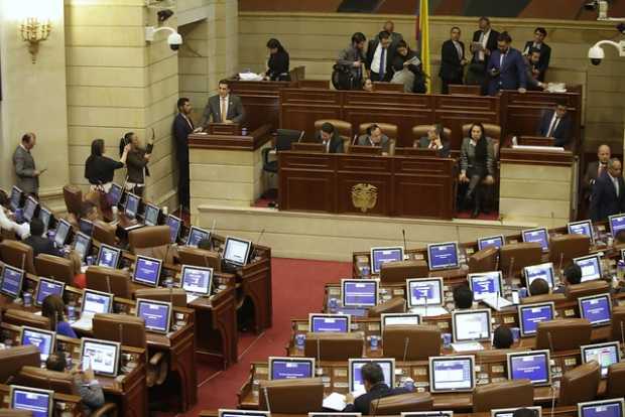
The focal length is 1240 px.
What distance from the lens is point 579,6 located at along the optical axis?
20.8 metres

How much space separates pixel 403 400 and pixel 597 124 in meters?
12.6

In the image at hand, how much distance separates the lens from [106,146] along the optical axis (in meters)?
17.4

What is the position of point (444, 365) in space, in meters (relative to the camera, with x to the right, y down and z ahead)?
(1.09, 1.30, 10.27)

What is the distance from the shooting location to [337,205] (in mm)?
16219

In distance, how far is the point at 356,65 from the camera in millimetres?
18453

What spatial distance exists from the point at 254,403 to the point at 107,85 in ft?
27.5

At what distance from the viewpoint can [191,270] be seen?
12711 mm

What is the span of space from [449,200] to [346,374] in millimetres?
5827

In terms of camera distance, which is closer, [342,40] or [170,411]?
[170,411]

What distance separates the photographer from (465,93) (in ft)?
57.2

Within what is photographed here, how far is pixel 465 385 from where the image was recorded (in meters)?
10.3

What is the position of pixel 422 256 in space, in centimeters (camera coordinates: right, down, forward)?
(123, 53, 1384)

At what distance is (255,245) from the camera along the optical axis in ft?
45.6

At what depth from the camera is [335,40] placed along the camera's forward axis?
2212cm

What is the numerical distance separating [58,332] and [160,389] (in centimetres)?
139

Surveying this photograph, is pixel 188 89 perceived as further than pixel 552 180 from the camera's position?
Yes

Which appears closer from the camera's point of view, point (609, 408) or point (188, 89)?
point (609, 408)

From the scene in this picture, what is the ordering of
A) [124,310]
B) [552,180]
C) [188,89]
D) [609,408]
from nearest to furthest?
[609,408] < [124,310] < [552,180] < [188,89]

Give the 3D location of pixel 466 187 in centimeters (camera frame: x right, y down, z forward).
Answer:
(203, -27, 1639)

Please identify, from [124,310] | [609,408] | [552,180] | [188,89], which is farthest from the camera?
[188,89]

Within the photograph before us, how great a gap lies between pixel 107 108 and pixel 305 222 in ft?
11.1

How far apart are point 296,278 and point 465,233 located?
2256 mm
